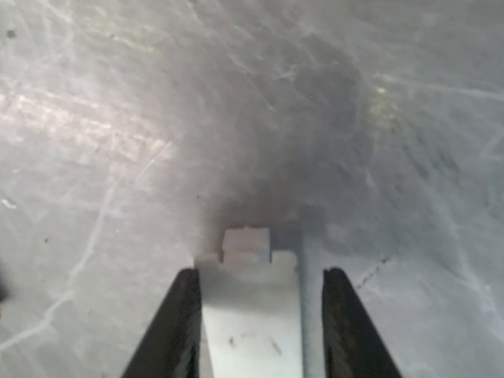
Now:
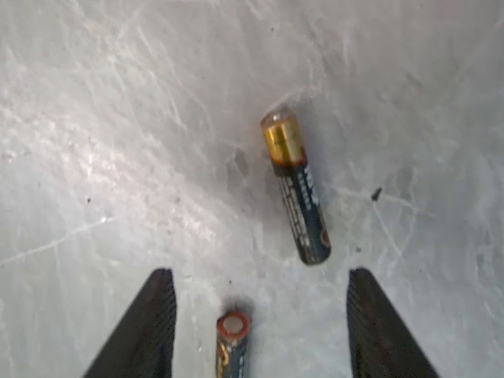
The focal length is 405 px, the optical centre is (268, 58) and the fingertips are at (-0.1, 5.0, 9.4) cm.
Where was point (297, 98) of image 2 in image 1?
out of view
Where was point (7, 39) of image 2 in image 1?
out of view
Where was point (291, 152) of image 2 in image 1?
out of view
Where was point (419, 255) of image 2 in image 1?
[97, 18]
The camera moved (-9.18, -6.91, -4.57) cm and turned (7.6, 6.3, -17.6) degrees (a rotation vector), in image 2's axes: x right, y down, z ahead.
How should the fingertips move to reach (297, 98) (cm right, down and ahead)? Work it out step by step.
Match in image 1: out of view, so can't triangulate
Depth by eye ≈ 11.8 cm
Right of the camera = (x − centre x) × depth ÷ focal length = (297 − 268) × 11.8 ÷ 405 = 0.8 cm
Down from the camera = (y − centre y) × depth ÷ focal length = (98 − 58) × 11.8 ÷ 405 = 1.2 cm
From the fingertips = (right, down, depth) − fingertips = (0.8, 1.2, 11.8) − (-0.1, 5.0, 9.4) = (0.9, -3.8, 2.4) cm
If I closed now, would that point be between the fingertips? no
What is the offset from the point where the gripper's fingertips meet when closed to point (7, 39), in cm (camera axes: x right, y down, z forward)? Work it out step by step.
Match in image 1: out of view, so can't triangulate
Depth by eye ≈ 11.2 cm
Right of the camera = (x − centre x) × depth ÷ focal length = (7 − 268) × 11.2 ÷ 405 = -7.2 cm
Down from the camera = (y − centre y) × depth ÷ focal length = (39 − 58) × 11.2 ÷ 405 = -0.5 cm
From the fingertips = (right, down, depth) − fingertips = (-7.2, -0.5, 11.2) − (-0.1, 5.0, 9.4) = (-7.1, -5.5, 1.8) cm
If I closed now, would that point be between the fingertips? no
